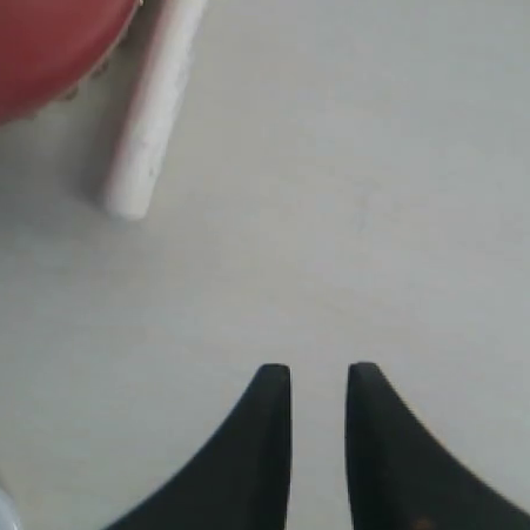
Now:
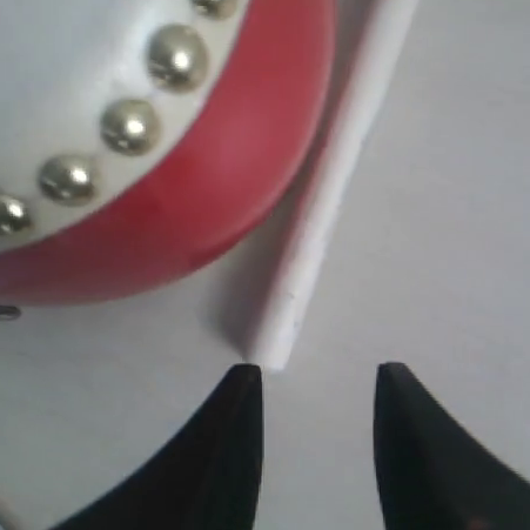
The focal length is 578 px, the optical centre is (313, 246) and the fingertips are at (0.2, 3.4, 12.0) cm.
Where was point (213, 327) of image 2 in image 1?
[67, 181]
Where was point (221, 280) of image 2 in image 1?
[75, 129]
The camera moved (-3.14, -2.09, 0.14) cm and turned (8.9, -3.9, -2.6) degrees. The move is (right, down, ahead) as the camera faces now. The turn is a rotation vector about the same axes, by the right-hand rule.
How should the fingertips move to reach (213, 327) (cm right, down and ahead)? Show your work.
Match in image 1: (67, 181)
Lens distortion: small
With the camera's turn undone = (67, 181) rotated by (-8.9, 3.9, 2.6) degrees = (115, 262)
Parallax in x = 115 - 213 = -98 px
Pixels from centre = 115 - 313 = -198 px
Depth = (focal length · move right - pixels from centre · move ahead) / parallax = (578 · (-3.14) - (-198) · 0.14) / (-98) = (-1814.92 - (-27.72)) / (-98) = -1787.2 / (-98) = 18.2 cm
Right of the camera = (x - centre x) · depth / focal length = (213 - 313) · 18.2 / 578 = -3.1 cm
Down from the camera = (y - centre y) · depth / focal length = (327 - 246) · 18.2 / 578 = 2.6 cm
Offset = (right, down, depth) - fingertips = (-3.1, 2.6, 18.2) - (0.2, 3.4, 12.0) = (-3.3, -0.8, 6.2) cm
Between the fingers? no
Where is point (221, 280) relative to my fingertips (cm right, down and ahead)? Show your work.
Match in image 1: (75, 129)
Lens distortion: small
With the camera's turn undone = (75, 129) rotated by (-8.9, 3.9, 2.6) degrees = (127, 213)
Parallax in x = 127 - 221 = -94 px
Pixels from centre = 127 - 313 = -186 px
Depth = (focal length · move right - pixels from centre · move ahead) / parallax = (578 · (-3.14) - (-186) · 0.14) / (-94) = (-1814.92 - (-26.04)) / (-94) = -1788.88 / (-94) = 19.0 cm
Right of the camera = (x - centre x) · depth / focal length = (221 - 313) · 19.0 / 578 = -3.0 cm
Down from the camera = (y - centre y) · depth / focal length = (280 - 246) · 19.0 / 578 = 1.1 cm
Offset = (right, down, depth) - fingertips = (-3.0, 1.1, 19.0) - (0.2, 3.4, 12.0) = (-3.2, -2.3, 7.0) cm
Between the fingers? no
